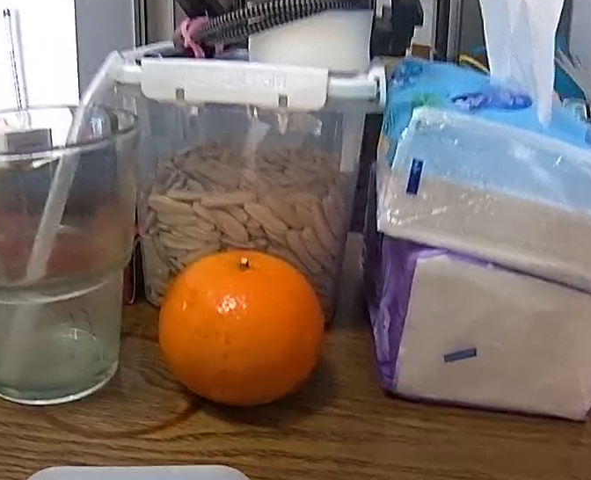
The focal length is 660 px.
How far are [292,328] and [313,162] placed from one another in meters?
0.076

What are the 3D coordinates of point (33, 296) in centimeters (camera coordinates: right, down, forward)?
(-9.6, 1.9, 22.8)

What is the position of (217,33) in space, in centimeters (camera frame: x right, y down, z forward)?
(-3.2, -9.6, 29.3)

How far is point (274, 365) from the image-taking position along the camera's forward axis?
23.6cm

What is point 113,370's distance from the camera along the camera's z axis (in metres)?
0.264

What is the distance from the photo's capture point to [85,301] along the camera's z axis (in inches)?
9.57

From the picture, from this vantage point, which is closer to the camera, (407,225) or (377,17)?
(407,225)

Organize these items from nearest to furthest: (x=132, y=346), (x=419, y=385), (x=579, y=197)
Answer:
(x=579, y=197) < (x=419, y=385) < (x=132, y=346)

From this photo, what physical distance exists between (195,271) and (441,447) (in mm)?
117

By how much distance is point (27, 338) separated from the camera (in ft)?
0.768

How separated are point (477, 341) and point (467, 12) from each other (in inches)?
105.57

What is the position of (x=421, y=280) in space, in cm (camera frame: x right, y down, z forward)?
(4.8, 1.4, 24.6)

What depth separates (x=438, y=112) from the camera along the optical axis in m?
0.229

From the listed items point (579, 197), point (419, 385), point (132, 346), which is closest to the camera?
point (579, 197)

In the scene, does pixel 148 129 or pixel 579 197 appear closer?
pixel 579 197

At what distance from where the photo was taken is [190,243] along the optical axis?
0.301 meters

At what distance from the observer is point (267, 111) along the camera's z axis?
268 millimetres

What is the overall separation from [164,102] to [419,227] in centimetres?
11.5

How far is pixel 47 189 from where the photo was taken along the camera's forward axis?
8.40 inches

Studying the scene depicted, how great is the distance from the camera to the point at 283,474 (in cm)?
22.0

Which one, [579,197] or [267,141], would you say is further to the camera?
[267,141]

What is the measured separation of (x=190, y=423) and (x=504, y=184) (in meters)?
0.148

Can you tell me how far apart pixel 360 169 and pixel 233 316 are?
101 millimetres
